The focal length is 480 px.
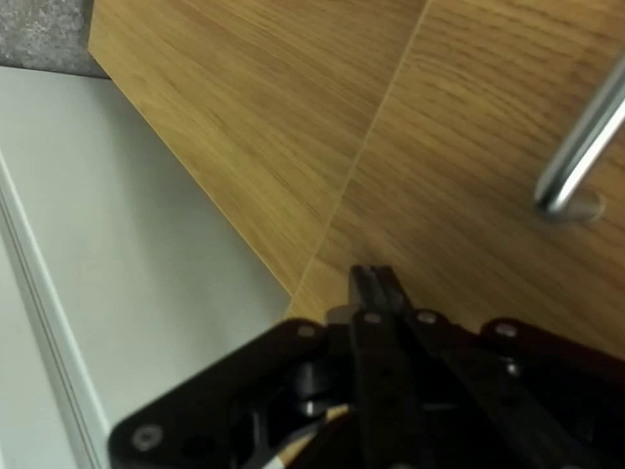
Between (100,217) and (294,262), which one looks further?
(100,217)

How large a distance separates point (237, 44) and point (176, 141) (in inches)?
4.76

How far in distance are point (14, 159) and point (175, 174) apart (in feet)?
0.548

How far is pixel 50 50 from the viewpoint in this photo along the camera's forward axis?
2.373 ft

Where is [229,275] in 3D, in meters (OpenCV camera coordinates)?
(-0.078, 0.039, 0.440)

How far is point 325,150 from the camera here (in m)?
0.303

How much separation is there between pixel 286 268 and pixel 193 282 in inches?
4.80

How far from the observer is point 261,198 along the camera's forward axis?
1.162 ft

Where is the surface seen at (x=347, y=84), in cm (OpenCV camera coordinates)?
(2.1, -9.0, 28.9)

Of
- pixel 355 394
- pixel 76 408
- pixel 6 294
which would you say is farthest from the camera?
pixel 6 294

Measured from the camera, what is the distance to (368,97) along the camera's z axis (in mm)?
277

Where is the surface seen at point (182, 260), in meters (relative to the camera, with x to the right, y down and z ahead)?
(-0.121, 0.024, 0.437)

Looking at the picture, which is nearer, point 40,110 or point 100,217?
point 100,217

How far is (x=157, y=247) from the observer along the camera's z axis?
0.441m

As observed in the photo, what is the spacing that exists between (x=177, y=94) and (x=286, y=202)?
195mm

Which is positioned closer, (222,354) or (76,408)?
(76,408)

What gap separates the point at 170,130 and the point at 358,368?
1.342ft

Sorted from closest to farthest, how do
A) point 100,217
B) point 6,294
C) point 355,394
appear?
point 355,394
point 6,294
point 100,217

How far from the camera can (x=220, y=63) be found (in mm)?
390

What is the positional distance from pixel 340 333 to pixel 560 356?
0.051 metres

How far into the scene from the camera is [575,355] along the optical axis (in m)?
0.113

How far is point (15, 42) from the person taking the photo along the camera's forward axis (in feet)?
2.261

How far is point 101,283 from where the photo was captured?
37.9 cm
